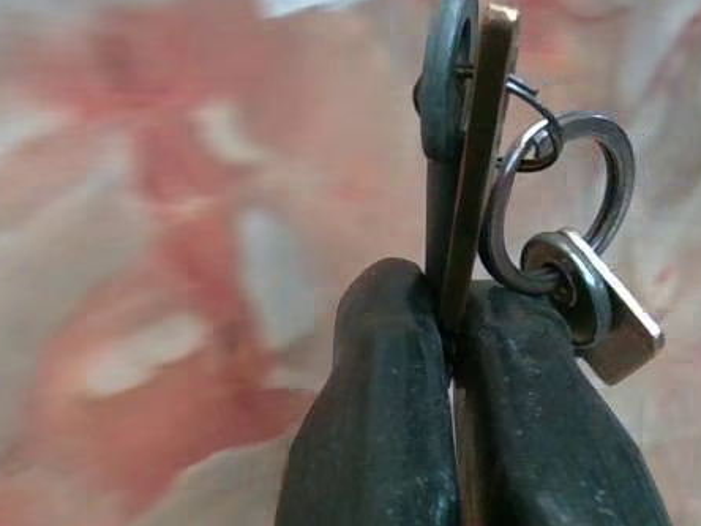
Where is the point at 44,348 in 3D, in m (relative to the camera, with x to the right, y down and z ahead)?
(-0.060, 0.017, 0.130)

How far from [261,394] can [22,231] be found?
0.232 ft

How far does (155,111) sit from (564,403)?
0.099 meters

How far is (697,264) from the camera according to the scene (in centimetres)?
31.4

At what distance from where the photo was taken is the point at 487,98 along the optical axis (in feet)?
0.227

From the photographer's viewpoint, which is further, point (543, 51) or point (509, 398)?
point (543, 51)

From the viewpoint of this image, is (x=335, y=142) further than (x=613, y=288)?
Yes

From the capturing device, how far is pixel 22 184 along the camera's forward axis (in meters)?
0.118

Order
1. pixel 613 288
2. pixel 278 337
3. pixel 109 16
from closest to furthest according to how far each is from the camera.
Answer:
1. pixel 613 288
2. pixel 109 16
3. pixel 278 337

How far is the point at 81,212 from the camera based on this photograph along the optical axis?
4.98 inches

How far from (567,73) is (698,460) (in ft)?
1.199

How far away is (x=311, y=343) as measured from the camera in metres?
0.171

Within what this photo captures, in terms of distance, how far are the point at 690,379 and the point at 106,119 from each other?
1.198 feet

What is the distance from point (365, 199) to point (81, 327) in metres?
0.073

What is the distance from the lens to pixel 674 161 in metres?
0.262

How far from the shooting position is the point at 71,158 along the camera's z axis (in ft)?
0.402

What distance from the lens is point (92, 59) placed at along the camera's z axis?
0.119m

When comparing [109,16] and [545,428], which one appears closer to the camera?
[545,428]

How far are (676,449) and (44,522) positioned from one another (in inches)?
15.09

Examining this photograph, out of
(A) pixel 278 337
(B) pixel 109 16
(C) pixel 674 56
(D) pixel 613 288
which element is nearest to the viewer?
(D) pixel 613 288

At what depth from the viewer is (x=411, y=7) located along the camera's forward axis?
0.154 m

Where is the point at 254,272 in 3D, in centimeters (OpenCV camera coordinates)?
(-2.3, 0.2, 15.4)

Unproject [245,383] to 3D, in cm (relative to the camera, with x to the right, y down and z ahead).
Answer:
(-2.6, 3.0, 16.3)
